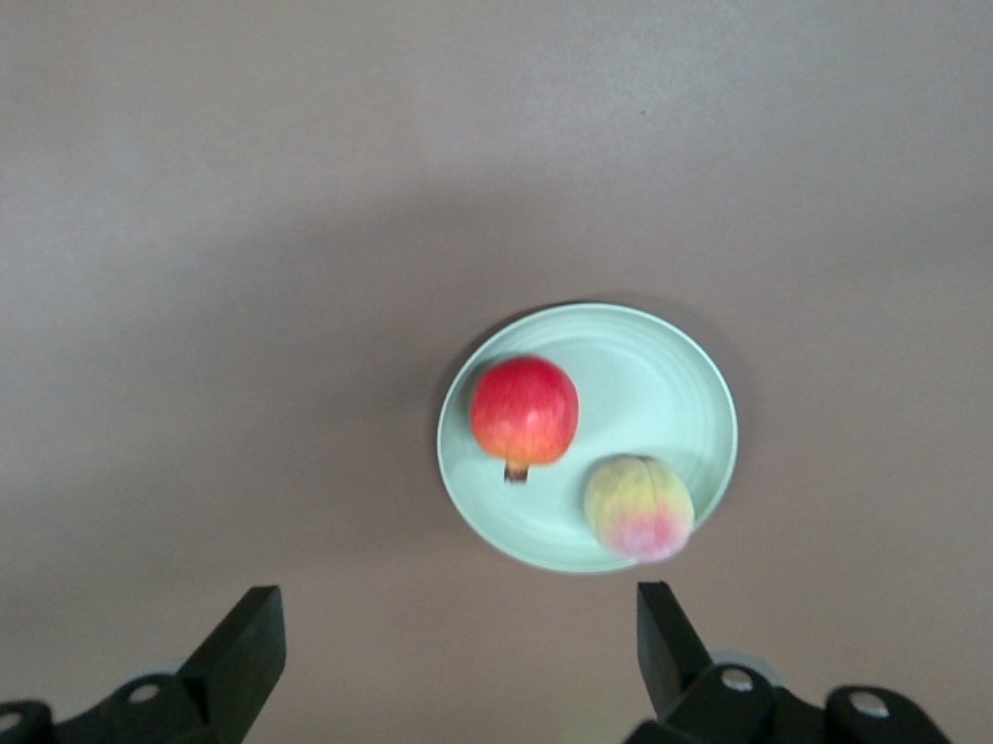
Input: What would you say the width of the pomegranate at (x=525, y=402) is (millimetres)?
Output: 74 mm
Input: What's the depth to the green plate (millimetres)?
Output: 455 mm
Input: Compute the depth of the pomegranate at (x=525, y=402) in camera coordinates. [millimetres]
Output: 384 mm
